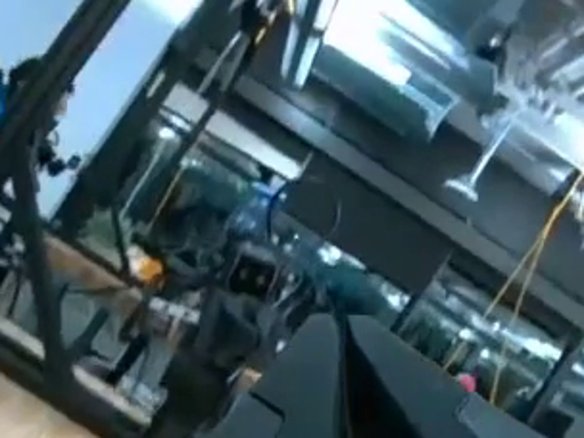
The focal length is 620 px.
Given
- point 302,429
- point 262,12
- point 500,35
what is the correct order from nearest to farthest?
point 302,429, point 262,12, point 500,35

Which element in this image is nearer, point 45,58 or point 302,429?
point 302,429

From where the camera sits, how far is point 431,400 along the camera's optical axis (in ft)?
0.238

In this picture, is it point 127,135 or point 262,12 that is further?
point 127,135

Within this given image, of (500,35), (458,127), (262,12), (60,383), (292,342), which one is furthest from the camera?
(458,127)

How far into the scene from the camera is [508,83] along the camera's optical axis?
3877 mm

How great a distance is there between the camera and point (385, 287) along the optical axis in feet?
14.962

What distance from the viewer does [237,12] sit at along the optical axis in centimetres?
317.2

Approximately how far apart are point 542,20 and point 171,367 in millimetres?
3242

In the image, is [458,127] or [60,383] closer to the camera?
[60,383]

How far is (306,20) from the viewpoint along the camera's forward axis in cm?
358.4

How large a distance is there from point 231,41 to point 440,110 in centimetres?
183.3

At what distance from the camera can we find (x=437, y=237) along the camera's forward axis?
4.607m

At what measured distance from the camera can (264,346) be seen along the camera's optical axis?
0.553 meters

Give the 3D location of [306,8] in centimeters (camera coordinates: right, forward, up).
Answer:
(7.8, 341.8, 112.9)

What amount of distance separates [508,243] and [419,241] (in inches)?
25.44

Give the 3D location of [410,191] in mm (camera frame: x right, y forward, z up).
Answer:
(869, 4637, 202)

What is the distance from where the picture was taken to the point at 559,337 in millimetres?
4482

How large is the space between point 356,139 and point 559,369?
222.6 cm

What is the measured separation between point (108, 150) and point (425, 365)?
3666mm

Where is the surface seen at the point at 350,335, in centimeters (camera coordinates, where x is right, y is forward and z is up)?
(0.9, 9.6, -1.8)

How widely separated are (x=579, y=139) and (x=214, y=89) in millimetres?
2344

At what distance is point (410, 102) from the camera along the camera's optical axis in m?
4.690
